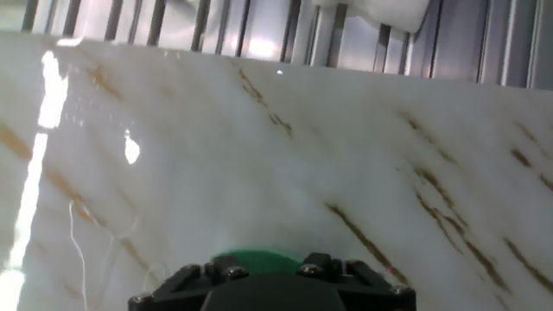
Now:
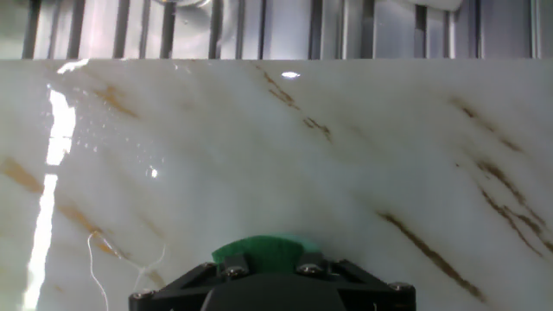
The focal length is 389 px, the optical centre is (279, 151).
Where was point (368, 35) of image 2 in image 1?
[336, 45]
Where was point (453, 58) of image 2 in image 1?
[407, 74]
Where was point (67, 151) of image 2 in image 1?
[57, 124]
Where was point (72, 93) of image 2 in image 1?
[64, 69]
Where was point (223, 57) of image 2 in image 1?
[204, 50]
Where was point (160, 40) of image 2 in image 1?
[149, 26]
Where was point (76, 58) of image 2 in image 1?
[71, 35]
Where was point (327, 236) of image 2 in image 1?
[281, 220]
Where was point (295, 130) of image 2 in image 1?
[262, 125]
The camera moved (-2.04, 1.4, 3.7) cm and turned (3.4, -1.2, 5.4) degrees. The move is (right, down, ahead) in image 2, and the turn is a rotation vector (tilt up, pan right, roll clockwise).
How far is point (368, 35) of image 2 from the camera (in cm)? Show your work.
Match in image 1: (336, 45)
Lens distortion: small
With the camera's turn undone = (336, 45) rotated by (-3.4, 1.2, -5.4) degrees = (334, 64)
Shift in x = 334 - 368 = -34 px
Pixels from centre = 334 - 279 = 55 px
Depth = (focal length · move right - pixels from centre · move ahead) / shift = (389 · (-2.04) - 55 · 3.7) / (-34) = (-793.56 - 203.5) / (-34) = -997.06 / (-34) = 29.3 cm
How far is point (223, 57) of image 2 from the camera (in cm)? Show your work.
Match in image 1: (204, 50)
Lens distortion: small
With the camera's turn undone = (204, 50) rotated by (-3.4, 1.2, -5.4) degrees = (205, 82)
Shift in y = 82 - 57 = 25 px
Pixels from centre = 82 - 151 = -69 px
Depth = (focal length · move down - pixels from centre · move ahead) / shift = (389 · 1.4 - (-69) · 3.7) / 25 = (544.6 - (-255.3)) / 25 = 799.9 / 25 = 32.0 cm
